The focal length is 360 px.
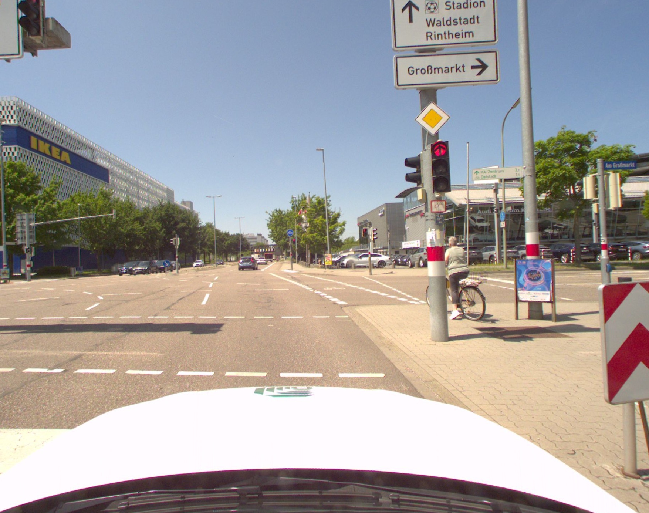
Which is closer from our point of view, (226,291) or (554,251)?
(226,291)

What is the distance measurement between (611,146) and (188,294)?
22610 mm

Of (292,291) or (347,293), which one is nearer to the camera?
(347,293)

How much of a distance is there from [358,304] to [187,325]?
16.4 feet

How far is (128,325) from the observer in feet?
24.1

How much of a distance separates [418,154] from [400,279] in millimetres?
12863

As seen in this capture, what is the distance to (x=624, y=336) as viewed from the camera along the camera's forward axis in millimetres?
6624

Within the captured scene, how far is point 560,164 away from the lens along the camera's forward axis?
72.9 feet

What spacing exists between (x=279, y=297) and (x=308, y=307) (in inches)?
93.6

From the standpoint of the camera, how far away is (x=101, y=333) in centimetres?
643

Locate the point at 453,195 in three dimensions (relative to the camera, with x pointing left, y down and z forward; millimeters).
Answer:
(-15786, -7623, 47349)

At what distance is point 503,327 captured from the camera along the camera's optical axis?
24.0ft

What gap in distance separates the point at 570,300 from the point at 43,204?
55.2 metres

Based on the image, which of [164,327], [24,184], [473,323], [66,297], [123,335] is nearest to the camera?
[123,335]

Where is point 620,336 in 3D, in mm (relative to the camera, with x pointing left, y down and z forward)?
(-4816, 1293, 6630)

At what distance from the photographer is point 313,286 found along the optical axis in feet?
52.1

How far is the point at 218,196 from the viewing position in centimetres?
4974

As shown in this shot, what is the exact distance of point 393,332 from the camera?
6846mm

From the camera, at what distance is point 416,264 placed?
27.0 m

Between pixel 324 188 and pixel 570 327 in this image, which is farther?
pixel 324 188

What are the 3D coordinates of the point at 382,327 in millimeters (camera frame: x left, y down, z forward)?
(-1107, 1393, 7354)

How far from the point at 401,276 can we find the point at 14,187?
160ft

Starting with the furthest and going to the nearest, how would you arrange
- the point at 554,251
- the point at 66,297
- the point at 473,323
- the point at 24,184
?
the point at 24,184
the point at 554,251
the point at 66,297
the point at 473,323
